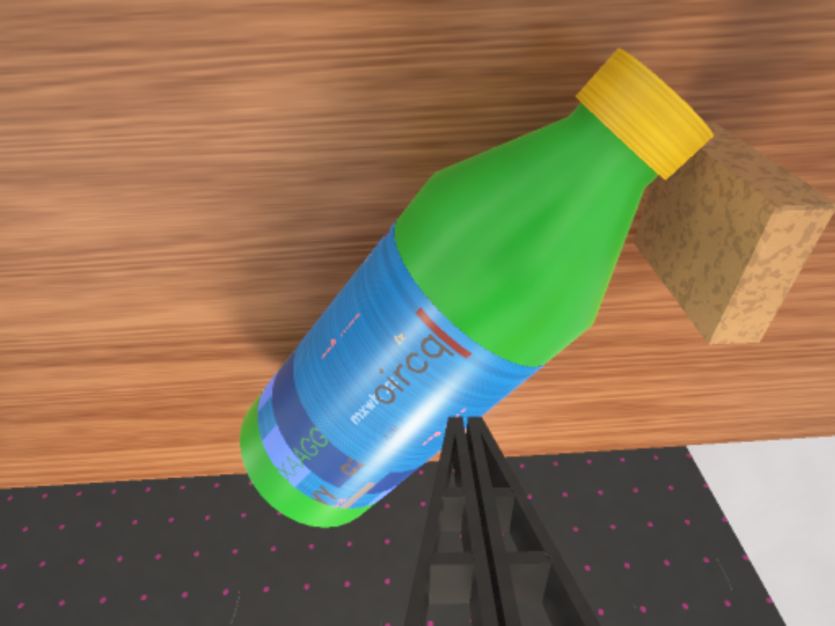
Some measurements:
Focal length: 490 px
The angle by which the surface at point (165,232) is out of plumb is 90°.
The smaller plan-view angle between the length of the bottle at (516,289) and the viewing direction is 40°.
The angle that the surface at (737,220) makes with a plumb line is 0°.
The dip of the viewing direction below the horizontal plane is 51°.
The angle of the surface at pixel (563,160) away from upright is 33°.
